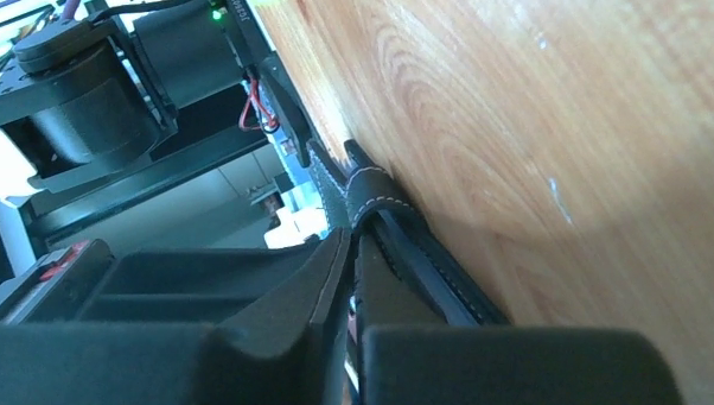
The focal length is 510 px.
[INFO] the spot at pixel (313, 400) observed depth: 68 mm.
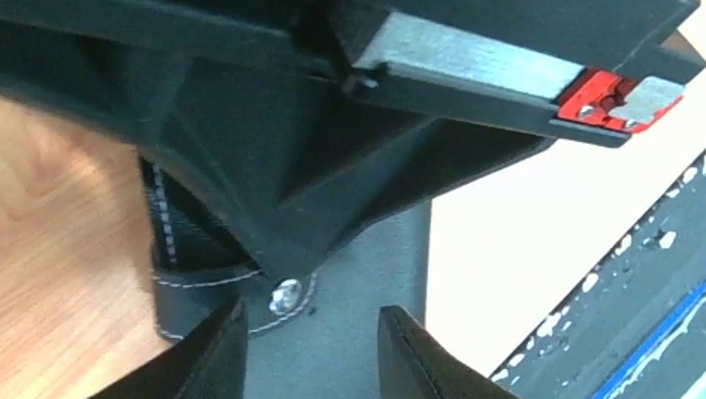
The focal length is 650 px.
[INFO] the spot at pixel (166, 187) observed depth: 134 mm.
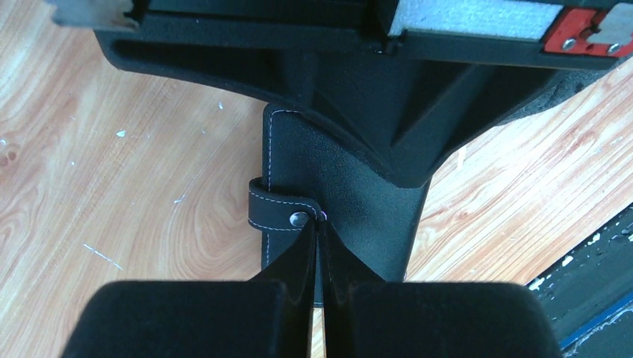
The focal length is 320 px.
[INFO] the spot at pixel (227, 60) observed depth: 69 mm.
